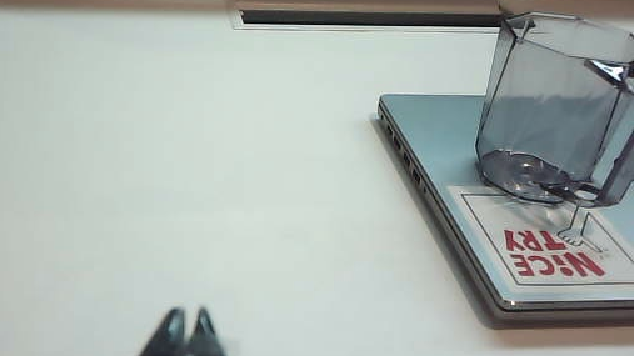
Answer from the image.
the laptop at (543, 264) left-right offset relative to the gripper: 17.4 centimeters right
end effector approach distance the laptop at (543, 264): 17.2 centimeters
